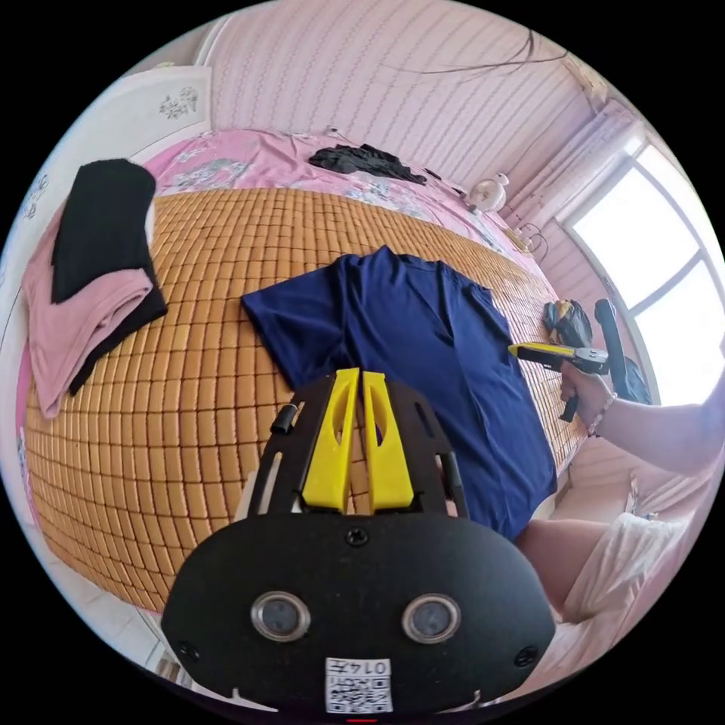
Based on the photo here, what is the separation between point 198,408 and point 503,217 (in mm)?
2987

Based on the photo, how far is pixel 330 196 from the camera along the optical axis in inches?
21.11

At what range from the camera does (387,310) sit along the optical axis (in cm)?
40.8

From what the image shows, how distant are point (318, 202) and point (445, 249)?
17.61 inches

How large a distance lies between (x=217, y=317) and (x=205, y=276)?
0.335 feet

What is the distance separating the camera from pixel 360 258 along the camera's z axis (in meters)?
0.42

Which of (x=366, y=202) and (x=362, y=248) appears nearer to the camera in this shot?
(x=362, y=248)

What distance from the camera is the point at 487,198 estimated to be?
969 millimetres

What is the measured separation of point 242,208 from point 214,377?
1.549ft

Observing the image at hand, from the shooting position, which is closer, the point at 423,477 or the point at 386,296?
the point at 423,477

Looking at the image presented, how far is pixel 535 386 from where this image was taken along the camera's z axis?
0.54 metres

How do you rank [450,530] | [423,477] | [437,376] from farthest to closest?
[437,376], [423,477], [450,530]

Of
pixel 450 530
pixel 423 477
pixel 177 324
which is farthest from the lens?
pixel 177 324

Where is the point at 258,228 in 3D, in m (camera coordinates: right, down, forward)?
(-0.244, -0.323, 0.387)

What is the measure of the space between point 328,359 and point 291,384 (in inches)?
2.75

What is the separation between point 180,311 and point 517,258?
5.429ft

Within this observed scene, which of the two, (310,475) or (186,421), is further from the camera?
(186,421)

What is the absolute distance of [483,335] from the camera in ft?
1.66

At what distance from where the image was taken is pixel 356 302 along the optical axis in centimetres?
37.4

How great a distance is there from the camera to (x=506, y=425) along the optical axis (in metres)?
0.41

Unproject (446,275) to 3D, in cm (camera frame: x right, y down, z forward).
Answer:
(23.3, -27.1, 54.8)

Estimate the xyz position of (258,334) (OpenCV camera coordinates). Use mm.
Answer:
(-163, -54, 300)

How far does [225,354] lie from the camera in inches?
10.62
